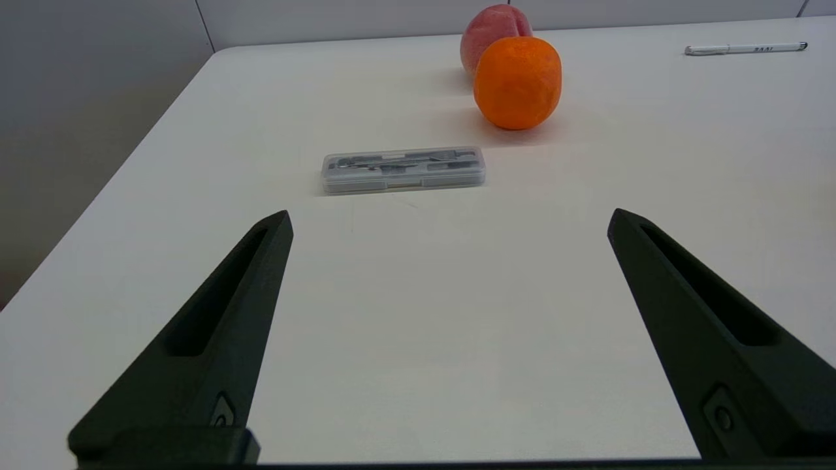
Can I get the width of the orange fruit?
0.072 metres
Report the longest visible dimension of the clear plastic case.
0.126 metres
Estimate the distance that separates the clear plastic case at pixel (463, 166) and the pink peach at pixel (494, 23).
0.178 metres
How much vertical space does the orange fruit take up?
0.070 metres
